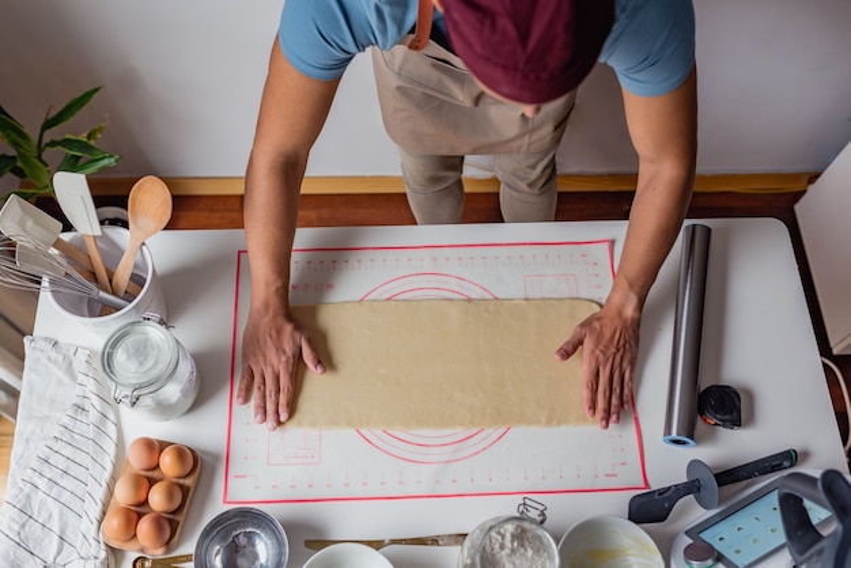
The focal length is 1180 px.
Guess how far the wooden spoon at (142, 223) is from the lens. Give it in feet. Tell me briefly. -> Depth: 5.5ft.
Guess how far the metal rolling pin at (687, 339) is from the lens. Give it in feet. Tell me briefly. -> Depth: 5.6ft.
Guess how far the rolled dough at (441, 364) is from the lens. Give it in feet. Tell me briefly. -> Depth: 5.6ft.
